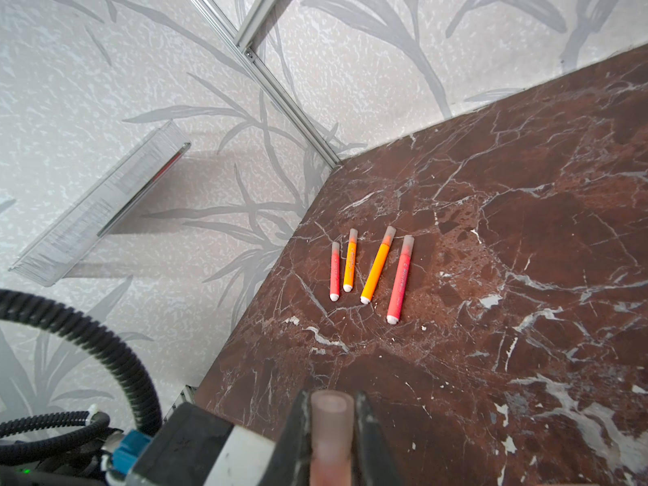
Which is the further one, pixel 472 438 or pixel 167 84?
pixel 167 84

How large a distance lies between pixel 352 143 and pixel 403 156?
25.4 cm

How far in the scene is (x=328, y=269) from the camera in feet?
1.780

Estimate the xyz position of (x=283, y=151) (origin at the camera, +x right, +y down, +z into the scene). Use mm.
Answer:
(-121, -254, 821)

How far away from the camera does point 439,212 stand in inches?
16.64

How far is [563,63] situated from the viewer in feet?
1.411

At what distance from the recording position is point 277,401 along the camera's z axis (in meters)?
0.423

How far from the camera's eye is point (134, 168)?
52.4cm

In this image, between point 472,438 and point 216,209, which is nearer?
point 472,438

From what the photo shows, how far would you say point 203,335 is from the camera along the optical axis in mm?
698

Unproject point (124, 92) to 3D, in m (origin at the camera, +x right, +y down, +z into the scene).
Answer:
(-0.433, -0.307, 0.605)

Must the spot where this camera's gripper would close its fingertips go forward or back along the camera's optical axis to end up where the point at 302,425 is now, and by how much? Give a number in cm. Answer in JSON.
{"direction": "back", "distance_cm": 2.2}

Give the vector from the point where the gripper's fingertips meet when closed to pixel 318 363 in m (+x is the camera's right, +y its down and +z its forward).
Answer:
(-0.009, 0.120, 0.319)

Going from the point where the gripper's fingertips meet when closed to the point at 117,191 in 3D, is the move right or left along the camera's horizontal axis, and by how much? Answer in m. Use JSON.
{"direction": "left", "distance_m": 0.380}

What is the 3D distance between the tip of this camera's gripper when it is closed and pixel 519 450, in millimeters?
216

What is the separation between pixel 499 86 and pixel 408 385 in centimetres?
51.8

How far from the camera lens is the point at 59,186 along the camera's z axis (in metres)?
0.547

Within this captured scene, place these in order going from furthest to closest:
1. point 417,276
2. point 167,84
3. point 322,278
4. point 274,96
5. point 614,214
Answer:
point 274,96, point 167,84, point 322,278, point 417,276, point 614,214

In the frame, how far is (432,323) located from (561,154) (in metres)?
0.255

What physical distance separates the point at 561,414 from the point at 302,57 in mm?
760

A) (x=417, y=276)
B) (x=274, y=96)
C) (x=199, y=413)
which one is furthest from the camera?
(x=274, y=96)

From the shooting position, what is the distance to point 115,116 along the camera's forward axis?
0.596 m

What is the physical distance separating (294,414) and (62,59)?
0.791 meters

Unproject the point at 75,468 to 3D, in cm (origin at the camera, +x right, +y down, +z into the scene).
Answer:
(-17.4, 14.8, 19.1)

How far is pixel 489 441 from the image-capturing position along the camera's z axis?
0.738 ft

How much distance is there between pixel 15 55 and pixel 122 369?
2.396 feet

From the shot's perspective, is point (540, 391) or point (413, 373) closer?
point (540, 391)
